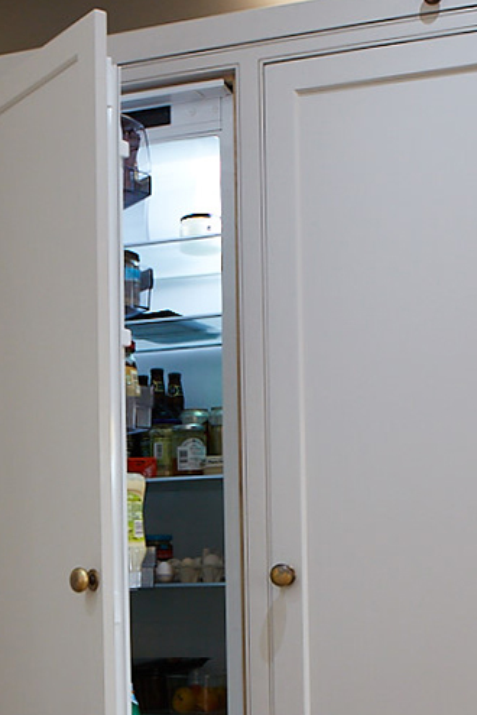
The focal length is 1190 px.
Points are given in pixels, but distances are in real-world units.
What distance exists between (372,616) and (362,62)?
98 cm

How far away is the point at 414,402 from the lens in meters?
2.07

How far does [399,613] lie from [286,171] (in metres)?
0.82

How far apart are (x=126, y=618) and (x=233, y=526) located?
13.5 inches

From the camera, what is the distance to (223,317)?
225 cm

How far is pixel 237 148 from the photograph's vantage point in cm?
226

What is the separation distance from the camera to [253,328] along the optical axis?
7.19 feet

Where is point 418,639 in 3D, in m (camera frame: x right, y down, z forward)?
(0.31, 0.49, 2.02)

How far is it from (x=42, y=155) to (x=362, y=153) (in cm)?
56

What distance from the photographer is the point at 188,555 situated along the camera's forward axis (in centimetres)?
250

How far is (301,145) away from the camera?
2207mm

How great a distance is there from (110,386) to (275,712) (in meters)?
0.67

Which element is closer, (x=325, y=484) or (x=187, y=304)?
(x=325, y=484)

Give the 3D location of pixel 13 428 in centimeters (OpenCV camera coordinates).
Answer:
(-41, 13, 219)

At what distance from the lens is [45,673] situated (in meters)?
2.07

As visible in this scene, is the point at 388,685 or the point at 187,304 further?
the point at 187,304

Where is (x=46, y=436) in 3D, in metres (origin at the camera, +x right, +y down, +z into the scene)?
(-0.33, 0.14, 2.09)

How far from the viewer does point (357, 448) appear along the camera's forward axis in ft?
6.88

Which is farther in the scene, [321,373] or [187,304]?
[187,304]

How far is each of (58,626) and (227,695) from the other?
413 mm

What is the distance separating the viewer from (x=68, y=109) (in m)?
2.06
